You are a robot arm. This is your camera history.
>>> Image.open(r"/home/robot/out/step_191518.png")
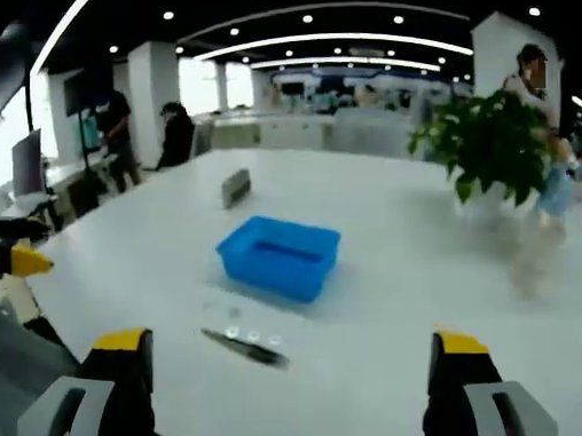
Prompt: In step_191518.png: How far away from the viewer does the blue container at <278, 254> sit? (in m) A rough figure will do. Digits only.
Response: 0.43

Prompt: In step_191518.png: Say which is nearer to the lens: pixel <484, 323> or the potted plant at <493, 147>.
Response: pixel <484, 323>

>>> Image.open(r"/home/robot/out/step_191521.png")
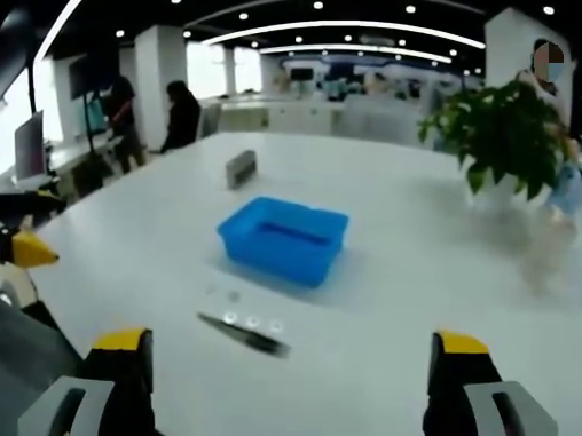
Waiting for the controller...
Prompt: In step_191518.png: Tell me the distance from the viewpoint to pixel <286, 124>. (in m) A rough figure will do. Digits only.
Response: 2.61

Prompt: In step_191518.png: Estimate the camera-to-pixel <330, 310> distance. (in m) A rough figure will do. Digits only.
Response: 0.31

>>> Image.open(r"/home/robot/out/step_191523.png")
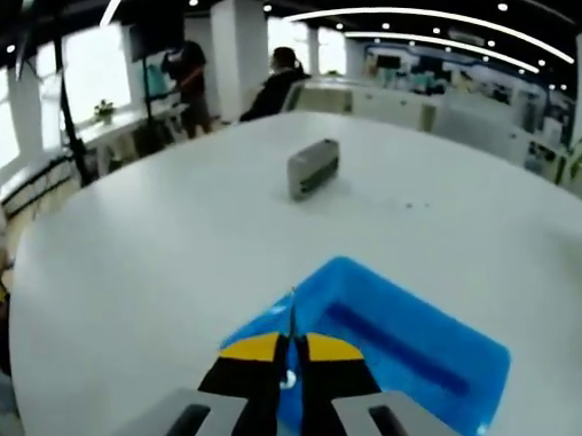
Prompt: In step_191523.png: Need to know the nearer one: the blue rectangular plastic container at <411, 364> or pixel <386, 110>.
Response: blue rectangular plastic container at <411, 364>

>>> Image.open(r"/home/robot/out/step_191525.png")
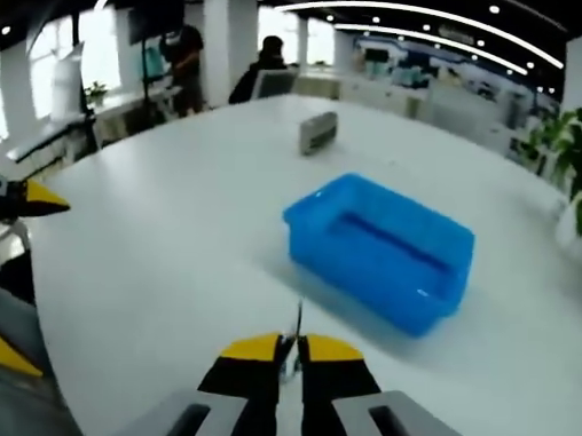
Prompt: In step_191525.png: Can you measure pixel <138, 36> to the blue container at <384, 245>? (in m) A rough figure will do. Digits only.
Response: 2.02

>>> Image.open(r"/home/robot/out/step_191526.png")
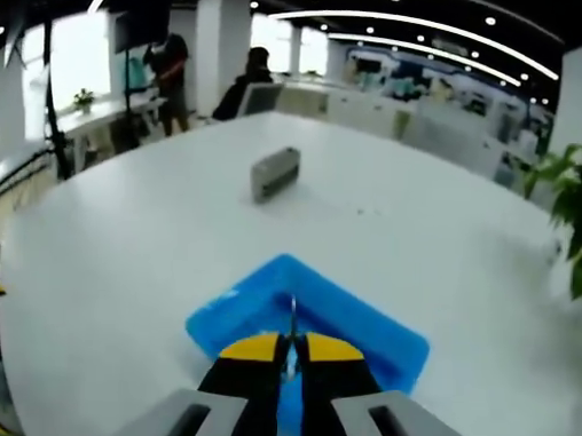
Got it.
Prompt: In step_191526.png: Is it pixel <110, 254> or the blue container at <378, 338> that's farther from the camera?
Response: pixel <110, 254>

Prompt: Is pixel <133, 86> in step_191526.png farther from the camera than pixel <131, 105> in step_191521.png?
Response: no

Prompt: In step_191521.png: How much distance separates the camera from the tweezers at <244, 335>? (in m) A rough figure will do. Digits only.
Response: 0.25

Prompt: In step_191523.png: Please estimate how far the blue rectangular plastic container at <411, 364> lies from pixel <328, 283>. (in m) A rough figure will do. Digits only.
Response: 0.10

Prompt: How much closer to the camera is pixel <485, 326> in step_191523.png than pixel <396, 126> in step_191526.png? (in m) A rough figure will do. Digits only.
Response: 1.98

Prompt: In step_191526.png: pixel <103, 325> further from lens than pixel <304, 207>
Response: no

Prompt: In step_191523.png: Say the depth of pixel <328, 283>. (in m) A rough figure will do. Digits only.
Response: 0.19

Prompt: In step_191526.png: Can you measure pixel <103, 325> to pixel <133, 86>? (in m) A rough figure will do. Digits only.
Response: 1.70

